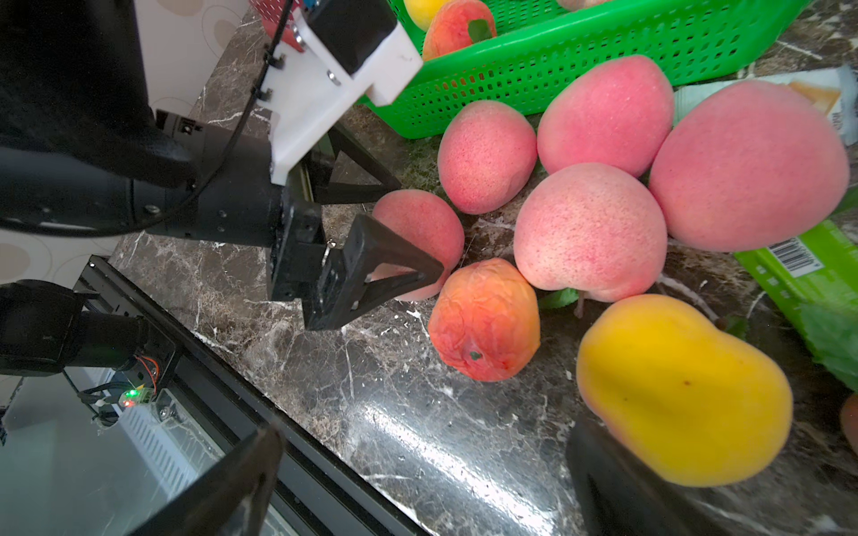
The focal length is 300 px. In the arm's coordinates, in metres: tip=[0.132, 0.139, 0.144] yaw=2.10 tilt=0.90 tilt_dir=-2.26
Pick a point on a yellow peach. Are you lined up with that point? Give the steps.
Yellow peach: pixel (683, 394)
Going straight down, the gripper lands at: (506, 410)
Gap right in the picture ~ 0.086 m
Gap up in the picture ~ 0.012 m
Picture right, in the arm's axes = (cos(yaw), sin(yaw)) = (cos(2.10), sin(2.10)) = (-0.505, 0.863)
Picture up, in the arm's axes = (-sin(yaw), cos(yaw)) = (-0.863, -0.505)
Move = gap right * picture right + gap up * picture up = 0.086 * (-0.505, 0.863) + 0.012 * (-0.863, -0.505) = (-0.054, 0.068) m
Goal = tip + move = (0.132, 0.139) + (-0.054, 0.068) = (0.078, 0.207) m
Distance to move = sqrt((-0.054)**2 + 0.068**2) = 0.087 m
Lined up (within 0.02 m)? 0.087 >= 0.02, so no
